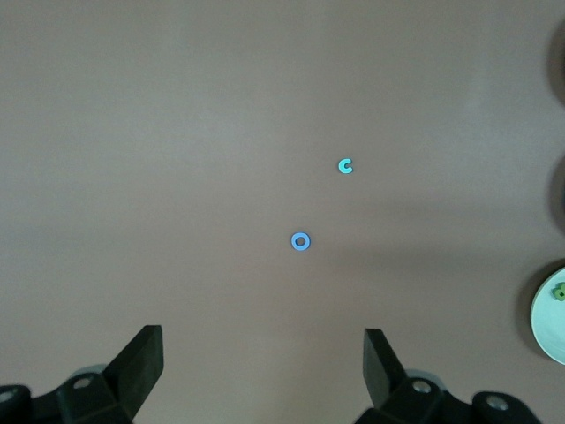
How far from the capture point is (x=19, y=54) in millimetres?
600

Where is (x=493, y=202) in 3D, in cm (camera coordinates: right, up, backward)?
(35.8, 2.2, -58.6)

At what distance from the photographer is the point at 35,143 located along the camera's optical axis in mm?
622

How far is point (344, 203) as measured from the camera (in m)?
0.603

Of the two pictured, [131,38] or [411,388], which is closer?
[411,388]

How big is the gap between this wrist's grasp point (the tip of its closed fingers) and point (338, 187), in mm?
461

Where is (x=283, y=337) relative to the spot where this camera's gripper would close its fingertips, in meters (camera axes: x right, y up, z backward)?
(0.007, -0.169, -0.483)

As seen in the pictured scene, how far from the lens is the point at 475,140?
57.3 centimetres

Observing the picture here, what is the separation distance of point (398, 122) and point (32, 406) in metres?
0.586

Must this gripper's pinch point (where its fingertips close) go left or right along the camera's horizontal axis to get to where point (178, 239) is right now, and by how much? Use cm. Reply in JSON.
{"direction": "left", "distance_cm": 18.6}

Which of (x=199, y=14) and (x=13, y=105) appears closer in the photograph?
(x=199, y=14)

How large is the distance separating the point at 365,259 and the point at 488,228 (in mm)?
219

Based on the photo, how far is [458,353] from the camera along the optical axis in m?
0.629

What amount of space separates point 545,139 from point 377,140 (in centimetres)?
27.7

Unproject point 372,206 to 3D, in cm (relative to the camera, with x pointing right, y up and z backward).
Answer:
(15.4, 1.7, -60.0)

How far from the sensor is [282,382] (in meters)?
0.660

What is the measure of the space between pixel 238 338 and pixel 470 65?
0.629 m

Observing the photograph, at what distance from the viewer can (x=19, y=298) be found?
67.0cm

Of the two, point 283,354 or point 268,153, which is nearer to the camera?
point 268,153

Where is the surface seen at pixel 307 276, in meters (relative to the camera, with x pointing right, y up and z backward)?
(0.041, -0.110, -0.626)

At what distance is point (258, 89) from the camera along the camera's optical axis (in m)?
0.583

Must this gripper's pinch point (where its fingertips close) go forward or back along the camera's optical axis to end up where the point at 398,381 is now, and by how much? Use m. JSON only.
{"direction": "back", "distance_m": 0.051}

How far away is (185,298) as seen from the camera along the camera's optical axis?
648 millimetres

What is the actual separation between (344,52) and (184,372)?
660 millimetres

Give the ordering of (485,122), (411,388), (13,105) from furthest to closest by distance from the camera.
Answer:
(13,105)
(485,122)
(411,388)

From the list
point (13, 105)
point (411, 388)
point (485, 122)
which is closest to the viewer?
point (411, 388)

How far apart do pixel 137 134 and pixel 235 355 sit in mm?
450
